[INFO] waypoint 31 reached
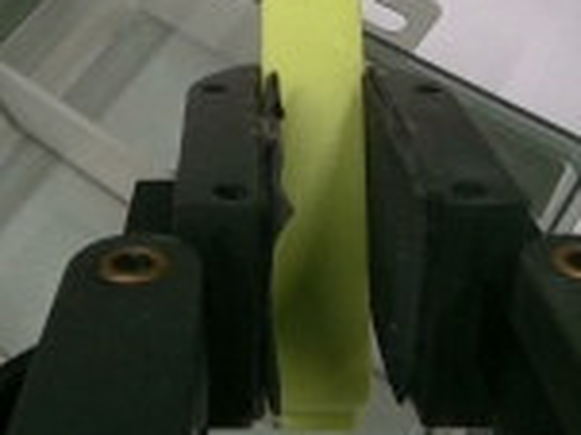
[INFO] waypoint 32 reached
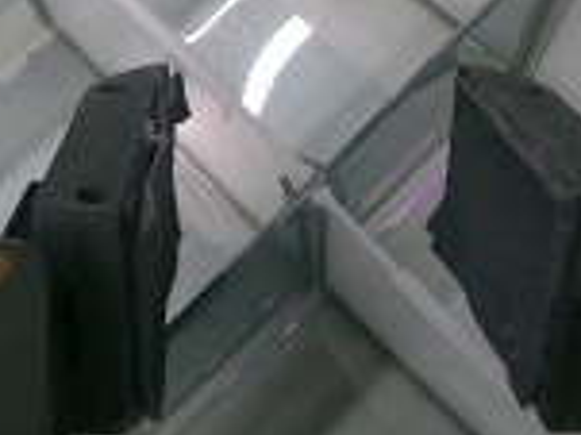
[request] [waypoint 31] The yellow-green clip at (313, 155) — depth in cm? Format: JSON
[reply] {"value_cm": 9.7}
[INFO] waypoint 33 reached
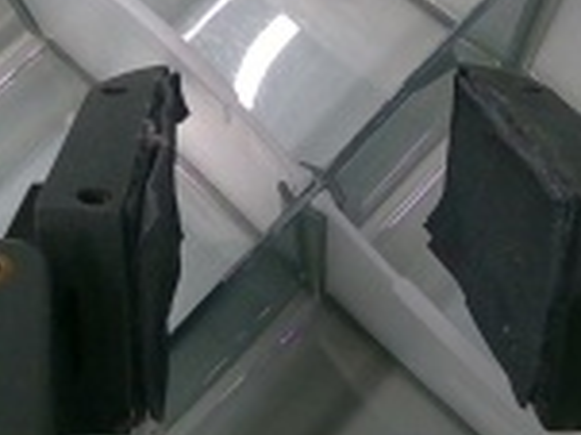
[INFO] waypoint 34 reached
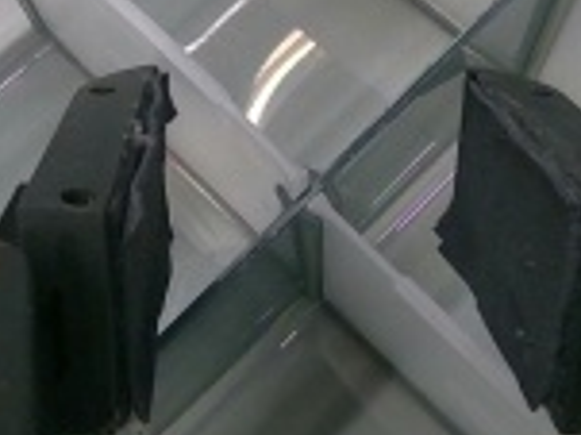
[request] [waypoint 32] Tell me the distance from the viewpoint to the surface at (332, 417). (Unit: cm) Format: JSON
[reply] {"value_cm": 12.4}
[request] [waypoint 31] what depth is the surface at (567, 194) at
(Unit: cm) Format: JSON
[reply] {"value_cm": 15.6}
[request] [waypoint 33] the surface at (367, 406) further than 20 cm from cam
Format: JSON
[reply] {"value": false}
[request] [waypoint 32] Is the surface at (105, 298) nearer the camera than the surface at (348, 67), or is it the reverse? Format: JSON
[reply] {"value": "surface at (105, 298)"}
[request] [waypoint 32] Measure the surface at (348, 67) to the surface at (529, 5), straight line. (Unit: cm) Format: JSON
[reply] {"value_cm": 3.8}
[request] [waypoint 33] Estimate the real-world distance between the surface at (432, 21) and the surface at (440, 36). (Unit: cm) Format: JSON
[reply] {"value_cm": 0.3}
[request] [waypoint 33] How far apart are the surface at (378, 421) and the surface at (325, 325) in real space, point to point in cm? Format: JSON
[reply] {"value_cm": 1.5}
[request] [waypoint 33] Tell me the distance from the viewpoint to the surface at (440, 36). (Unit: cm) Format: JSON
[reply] {"value_cm": 14.1}
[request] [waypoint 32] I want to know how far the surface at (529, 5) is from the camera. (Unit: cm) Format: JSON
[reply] {"value_cm": 10.9}
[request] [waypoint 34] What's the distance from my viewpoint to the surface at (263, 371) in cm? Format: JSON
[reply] {"value_cm": 12.5}
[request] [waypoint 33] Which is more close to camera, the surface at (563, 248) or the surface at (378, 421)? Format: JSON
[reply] {"value": "surface at (563, 248)"}
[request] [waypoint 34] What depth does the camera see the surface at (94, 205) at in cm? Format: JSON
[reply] {"value_cm": 7.0}
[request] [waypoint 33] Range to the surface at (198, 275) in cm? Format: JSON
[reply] {"value_cm": 13.0}
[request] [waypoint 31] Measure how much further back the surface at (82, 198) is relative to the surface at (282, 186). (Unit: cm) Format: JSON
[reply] {"value_cm": 11.5}
